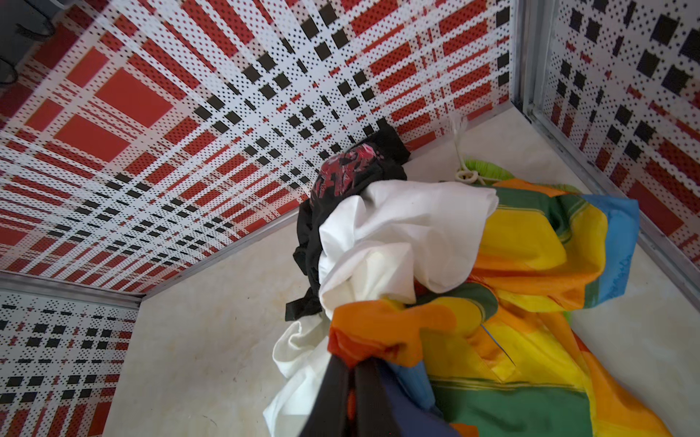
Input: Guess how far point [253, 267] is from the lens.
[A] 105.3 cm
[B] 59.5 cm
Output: B
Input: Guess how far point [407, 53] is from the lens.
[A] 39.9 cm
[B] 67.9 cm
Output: A
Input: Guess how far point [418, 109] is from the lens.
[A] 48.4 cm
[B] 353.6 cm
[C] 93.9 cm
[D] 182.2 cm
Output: A
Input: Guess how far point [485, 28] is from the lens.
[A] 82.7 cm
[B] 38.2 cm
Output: B
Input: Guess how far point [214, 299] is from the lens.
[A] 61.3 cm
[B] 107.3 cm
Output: A
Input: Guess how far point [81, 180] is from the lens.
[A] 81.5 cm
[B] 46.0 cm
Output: B
